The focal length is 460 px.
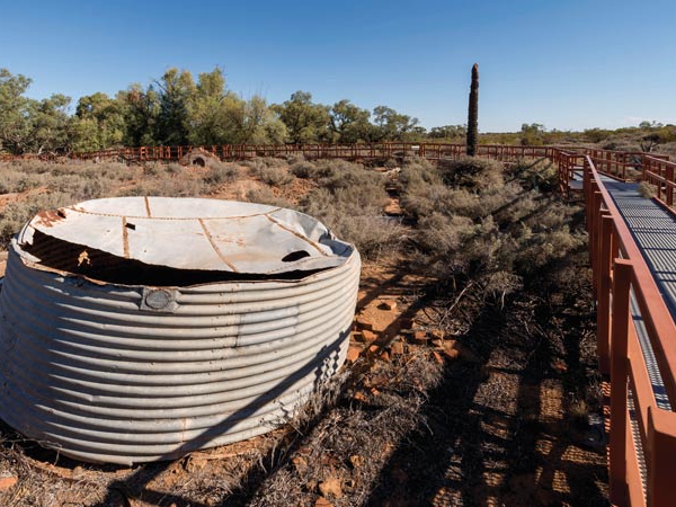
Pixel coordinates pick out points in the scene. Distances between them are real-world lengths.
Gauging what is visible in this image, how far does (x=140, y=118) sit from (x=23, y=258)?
3912cm

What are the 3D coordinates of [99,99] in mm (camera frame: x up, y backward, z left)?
(17127, -49823, 26555)

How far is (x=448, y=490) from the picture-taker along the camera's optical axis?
319 cm

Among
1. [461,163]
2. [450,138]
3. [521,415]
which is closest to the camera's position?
[521,415]

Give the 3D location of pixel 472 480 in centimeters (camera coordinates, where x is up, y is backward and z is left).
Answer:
(-161, -329, -95)

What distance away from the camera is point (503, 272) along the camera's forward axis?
6.33 metres

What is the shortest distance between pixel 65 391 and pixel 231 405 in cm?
116

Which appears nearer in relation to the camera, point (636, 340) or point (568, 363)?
point (636, 340)

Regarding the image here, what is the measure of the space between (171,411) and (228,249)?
2126 mm

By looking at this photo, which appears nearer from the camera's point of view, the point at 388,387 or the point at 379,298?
the point at 388,387

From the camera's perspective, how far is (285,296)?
356 centimetres

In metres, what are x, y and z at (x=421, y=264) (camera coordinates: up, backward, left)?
(-0.17, -7.56, -1.36)

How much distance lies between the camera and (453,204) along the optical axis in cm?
1172

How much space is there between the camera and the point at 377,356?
15.8 feet

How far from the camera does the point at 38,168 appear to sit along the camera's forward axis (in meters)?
19.8

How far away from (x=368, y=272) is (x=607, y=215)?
4047mm

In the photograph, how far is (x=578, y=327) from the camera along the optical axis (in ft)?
17.8

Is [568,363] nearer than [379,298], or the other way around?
[568,363]

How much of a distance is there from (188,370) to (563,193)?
11893 millimetres

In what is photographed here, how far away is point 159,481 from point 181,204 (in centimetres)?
389

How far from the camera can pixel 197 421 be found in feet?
10.9

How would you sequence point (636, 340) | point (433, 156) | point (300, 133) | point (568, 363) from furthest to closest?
1. point (300, 133)
2. point (433, 156)
3. point (568, 363)
4. point (636, 340)

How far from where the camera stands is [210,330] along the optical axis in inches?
127
